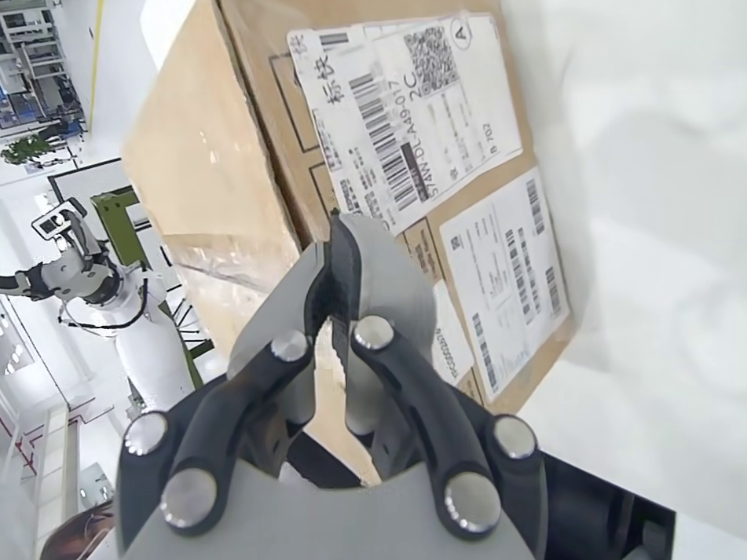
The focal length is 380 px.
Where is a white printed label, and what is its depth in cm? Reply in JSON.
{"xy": [411, 110], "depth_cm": 16.3}
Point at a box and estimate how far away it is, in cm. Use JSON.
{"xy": [280, 110], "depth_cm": 12.9}
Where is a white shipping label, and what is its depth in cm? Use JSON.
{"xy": [499, 246], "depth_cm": 20.1}
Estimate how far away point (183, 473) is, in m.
0.057
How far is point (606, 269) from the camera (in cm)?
21.6
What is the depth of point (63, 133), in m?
4.736
